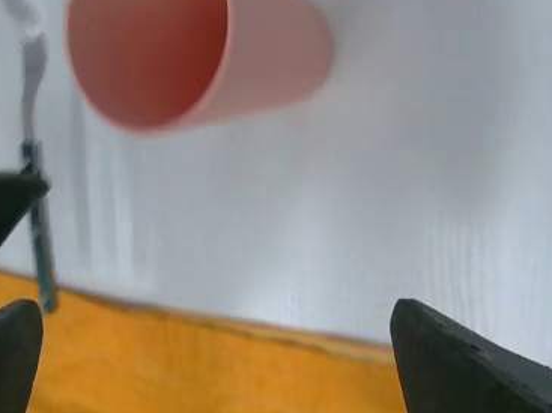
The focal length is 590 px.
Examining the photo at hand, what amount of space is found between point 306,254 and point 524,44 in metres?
0.158

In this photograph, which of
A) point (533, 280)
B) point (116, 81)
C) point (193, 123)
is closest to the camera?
point (193, 123)

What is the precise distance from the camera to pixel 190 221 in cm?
38.9

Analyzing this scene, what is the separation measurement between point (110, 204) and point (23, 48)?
14.2cm

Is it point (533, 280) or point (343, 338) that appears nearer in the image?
point (533, 280)

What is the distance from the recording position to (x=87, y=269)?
0.440 m

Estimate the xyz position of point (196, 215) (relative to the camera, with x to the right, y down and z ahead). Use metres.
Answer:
(-0.053, 0.006, 0.387)

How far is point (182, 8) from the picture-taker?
0.921 feet

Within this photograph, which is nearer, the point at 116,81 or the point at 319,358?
the point at 116,81

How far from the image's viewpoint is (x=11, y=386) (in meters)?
0.122

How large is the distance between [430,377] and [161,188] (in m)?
0.298

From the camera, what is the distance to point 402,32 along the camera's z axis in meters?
0.312

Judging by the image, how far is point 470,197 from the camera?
1.005 ft

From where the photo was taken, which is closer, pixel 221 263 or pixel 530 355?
pixel 530 355

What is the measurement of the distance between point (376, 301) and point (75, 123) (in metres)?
0.250

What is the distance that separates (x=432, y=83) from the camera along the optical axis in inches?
12.12

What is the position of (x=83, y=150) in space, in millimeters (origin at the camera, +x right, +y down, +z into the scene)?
(-142, -41, 426)

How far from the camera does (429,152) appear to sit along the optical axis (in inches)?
12.32

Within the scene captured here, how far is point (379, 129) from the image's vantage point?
323mm

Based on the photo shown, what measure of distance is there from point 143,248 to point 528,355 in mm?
250

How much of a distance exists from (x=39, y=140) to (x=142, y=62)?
21.1cm

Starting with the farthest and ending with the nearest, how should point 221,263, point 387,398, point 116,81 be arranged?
point 221,263 → point 387,398 → point 116,81

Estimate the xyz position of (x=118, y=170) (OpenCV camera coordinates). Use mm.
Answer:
(-112, -26, 413)
